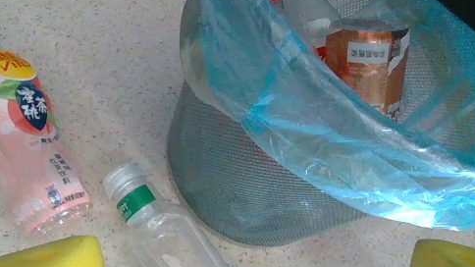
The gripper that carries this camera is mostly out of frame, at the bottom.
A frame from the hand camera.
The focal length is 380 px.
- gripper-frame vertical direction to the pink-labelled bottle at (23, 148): Down
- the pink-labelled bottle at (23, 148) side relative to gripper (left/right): Left
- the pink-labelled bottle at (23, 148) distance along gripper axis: 20.3 cm
